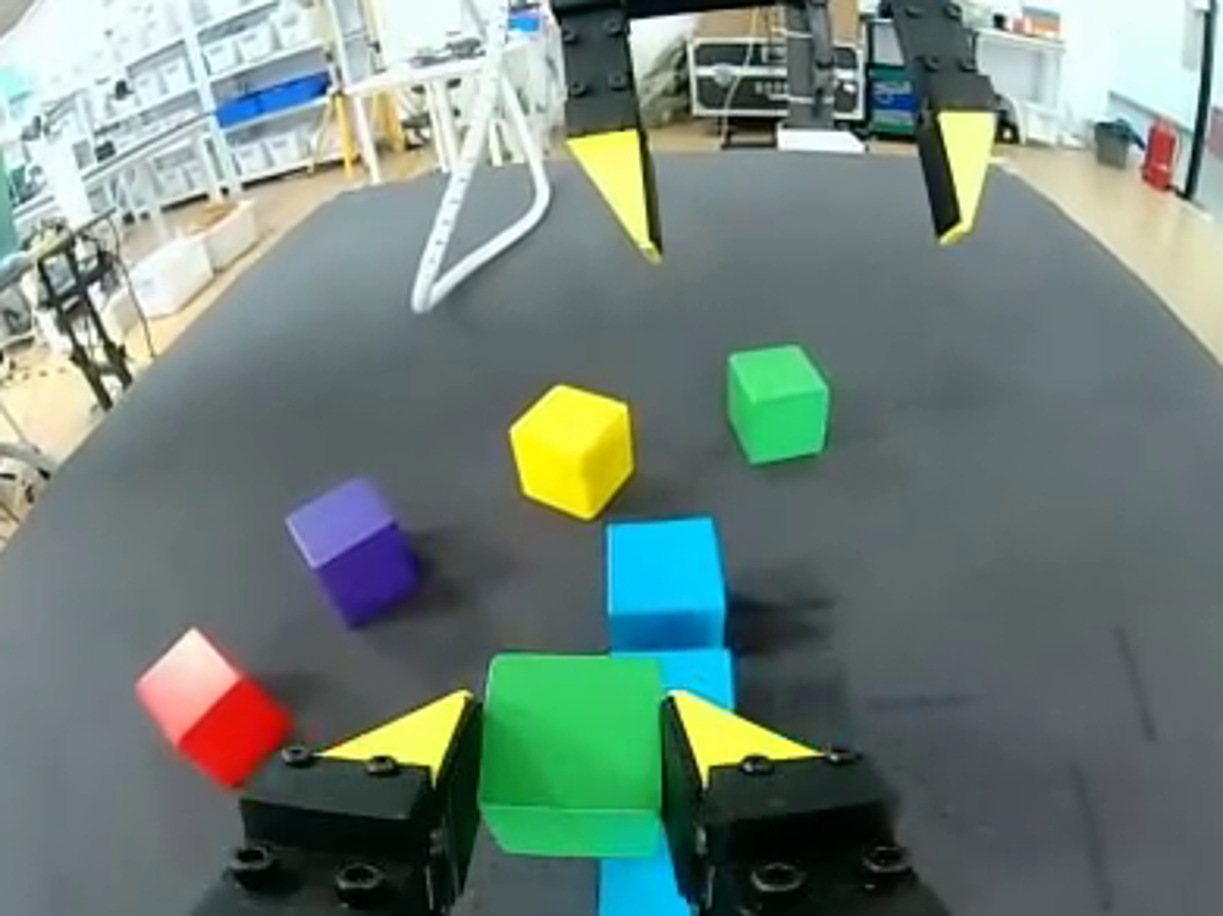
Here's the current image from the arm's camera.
What's the distance from my viewpoint to the centred yellow cube seen at (569,443)? In inches, please. Answer in JSON. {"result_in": 8.5}
the centred yellow cube seen at (569,443) how wide
In inches, please. Answer in JSON. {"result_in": 1.7}
Report the depth value at the green cube seen at (569,788). In inches, please. Answer in JSON. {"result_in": 3.6}
Along the viewing direction, how far away is the red cube seen at (202,701)? In inches, please. Answer in JSON. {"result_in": 5.8}
